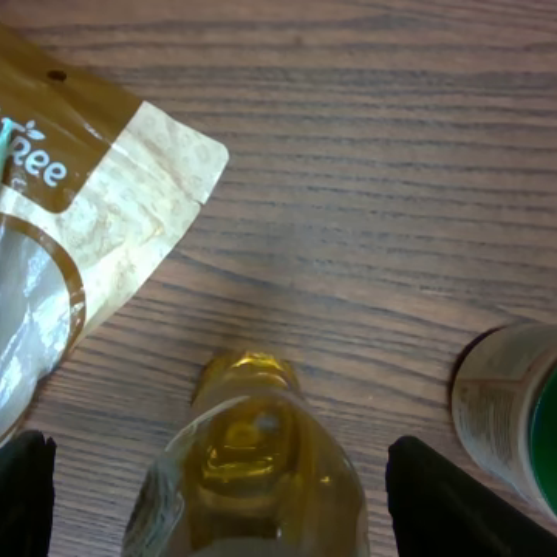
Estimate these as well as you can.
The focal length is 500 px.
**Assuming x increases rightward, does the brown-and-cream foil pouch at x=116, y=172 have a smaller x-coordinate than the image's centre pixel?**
Yes.

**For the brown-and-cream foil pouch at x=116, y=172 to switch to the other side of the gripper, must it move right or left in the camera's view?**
Right.

